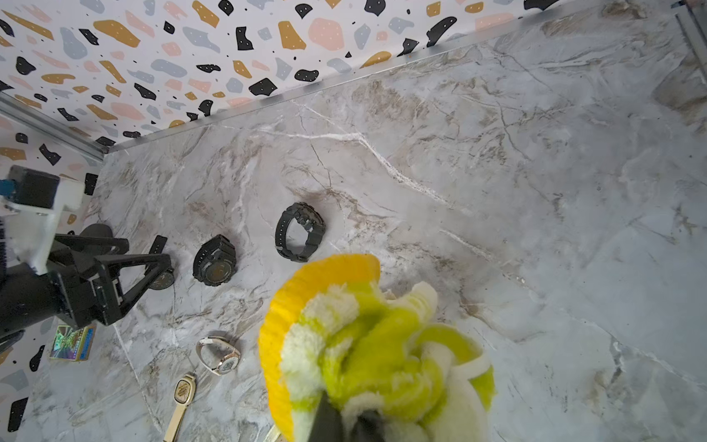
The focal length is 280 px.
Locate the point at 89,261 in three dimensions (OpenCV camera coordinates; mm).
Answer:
(-281, 41, 290)

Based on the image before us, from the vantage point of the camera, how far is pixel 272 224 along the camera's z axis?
0.468 meters

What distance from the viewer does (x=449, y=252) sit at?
35.9cm

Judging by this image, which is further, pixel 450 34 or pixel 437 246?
pixel 450 34

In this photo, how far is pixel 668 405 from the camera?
9.97 inches

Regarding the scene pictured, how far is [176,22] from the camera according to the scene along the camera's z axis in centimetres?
46.8

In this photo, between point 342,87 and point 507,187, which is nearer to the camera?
point 507,187

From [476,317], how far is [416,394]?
282mm

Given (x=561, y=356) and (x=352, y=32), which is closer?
(x=561, y=356)

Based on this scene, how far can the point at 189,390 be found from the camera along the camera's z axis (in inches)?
16.02

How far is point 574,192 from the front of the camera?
0.336 meters

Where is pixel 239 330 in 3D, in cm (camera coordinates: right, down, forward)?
(-17.6, 15.8, 42.2)

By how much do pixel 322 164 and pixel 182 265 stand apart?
312 mm

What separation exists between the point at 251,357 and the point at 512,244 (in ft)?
1.248

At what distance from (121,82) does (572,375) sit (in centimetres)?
85.4

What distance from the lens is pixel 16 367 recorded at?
567 mm

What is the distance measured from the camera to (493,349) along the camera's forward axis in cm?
30.9
